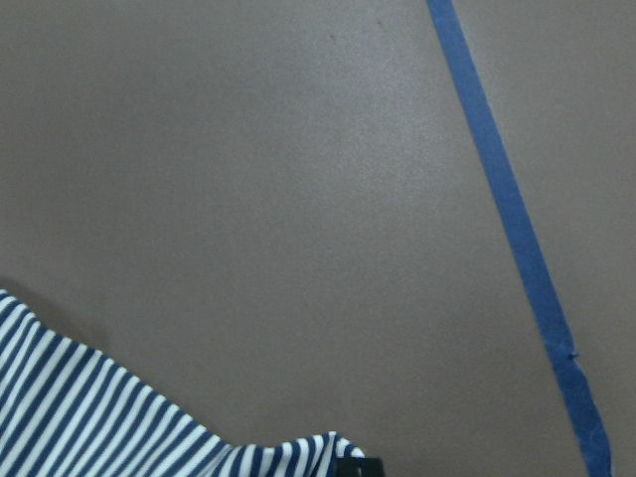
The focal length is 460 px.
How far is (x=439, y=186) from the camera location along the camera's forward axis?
204 mm

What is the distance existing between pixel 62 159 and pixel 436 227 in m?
0.188

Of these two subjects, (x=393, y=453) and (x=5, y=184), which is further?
(x=5, y=184)

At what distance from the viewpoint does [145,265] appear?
8.42 inches

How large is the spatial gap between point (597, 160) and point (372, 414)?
5.69 inches

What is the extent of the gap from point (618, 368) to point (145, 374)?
0.637 ft

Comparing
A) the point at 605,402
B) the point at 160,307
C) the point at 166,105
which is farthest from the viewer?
the point at 166,105

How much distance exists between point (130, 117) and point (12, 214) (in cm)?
7.6

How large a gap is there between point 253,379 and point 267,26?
0.569 ft

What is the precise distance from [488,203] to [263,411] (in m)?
0.131

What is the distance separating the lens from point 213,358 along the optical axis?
0.656 ft

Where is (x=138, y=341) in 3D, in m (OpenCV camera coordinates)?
(-0.081, 0.047, 0.206)

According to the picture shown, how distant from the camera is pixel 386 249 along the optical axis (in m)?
0.201

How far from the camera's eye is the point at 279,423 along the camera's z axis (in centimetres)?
19.0

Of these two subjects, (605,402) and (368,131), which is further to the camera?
(368,131)

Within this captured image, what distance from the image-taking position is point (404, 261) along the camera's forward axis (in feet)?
0.652

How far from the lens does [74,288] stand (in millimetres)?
216

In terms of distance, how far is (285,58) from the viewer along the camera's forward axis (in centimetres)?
23.0

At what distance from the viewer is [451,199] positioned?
7.97 inches

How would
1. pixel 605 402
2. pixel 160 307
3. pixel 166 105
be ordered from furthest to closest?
pixel 166 105 > pixel 160 307 > pixel 605 402

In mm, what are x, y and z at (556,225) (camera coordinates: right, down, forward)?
(100, -5, 194)

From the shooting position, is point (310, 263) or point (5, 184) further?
point (5, 184)

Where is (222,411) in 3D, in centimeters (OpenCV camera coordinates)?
(-4.1, 7.4, 19.4)
